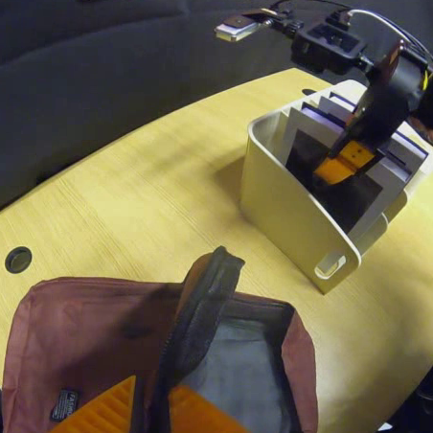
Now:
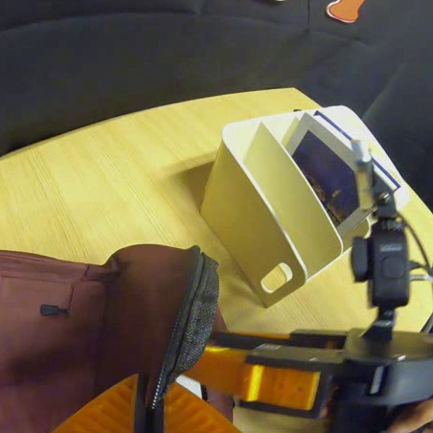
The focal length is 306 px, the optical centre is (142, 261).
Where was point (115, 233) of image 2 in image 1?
[161, 247]
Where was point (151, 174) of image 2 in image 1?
[183, 181]
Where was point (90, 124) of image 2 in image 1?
[109, 142]
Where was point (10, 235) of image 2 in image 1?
[58, 267]
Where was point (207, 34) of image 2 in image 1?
[199, 33]
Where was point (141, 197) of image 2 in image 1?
[178, 206]
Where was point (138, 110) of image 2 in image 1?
[152, 120]
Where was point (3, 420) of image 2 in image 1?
out of view
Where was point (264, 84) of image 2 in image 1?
[266, 71]
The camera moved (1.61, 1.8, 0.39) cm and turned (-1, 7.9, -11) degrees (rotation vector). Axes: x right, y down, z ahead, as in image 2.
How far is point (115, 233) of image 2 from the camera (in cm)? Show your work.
Match in image 1: (161, 247)
Lens distortion: small
Without the rotation = (161, 247) rotated by (1, -7.9, 11) degrees = (122, 242)
Disparity in y = 242 - 233 = 9 px, too small to triangulate
Estimated depth: about 50.4 cm
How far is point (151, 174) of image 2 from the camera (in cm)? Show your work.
Match in image 1: (183, 181)
Lens distortion: too large to triangulate
Estimated depth: about 56.6 cm
